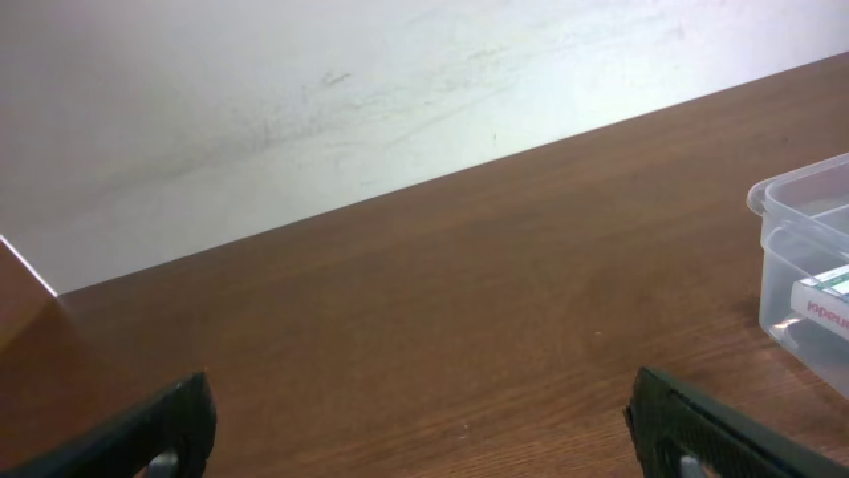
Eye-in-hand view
Prompt: From the wrist camera, does the container at (809, 237) show up left or right of the gripper?
Response: That's right.

Prompt: Estimate how far from the lens the container at (809, 237) is.
Response: Roughly 0.212 m.

